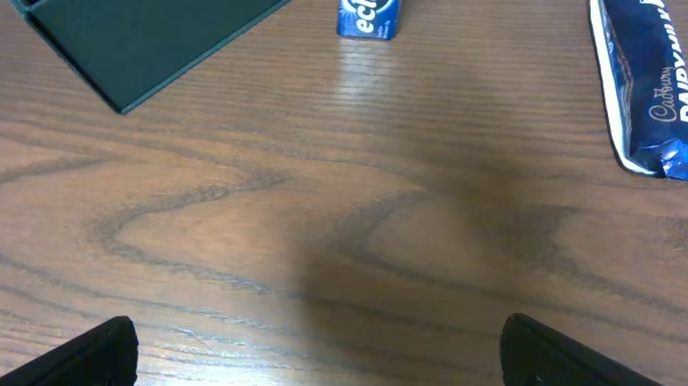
The remaining forward travel before the fingers are even with the dark blue chocolate bar wrapper at pixel (637, 45) is 16.1 centimeters.
The approach-axis offset between the TCP and the small blue packet at pixel (364, 27) is 19.1 centimeters.
With respect to the fingers, the small blue packet at pixel (364, 27) is located on the right.
Depth aside, aligning with the matte dark square cardboard box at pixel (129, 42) needs a move of 10.5 centimeters left and 6.8 centimeters up.
You point straight at the dark blue chocolate bar wrapper at pixel (637, 45) after moving 18.3 centimeters right and 6.7 centimeters up.
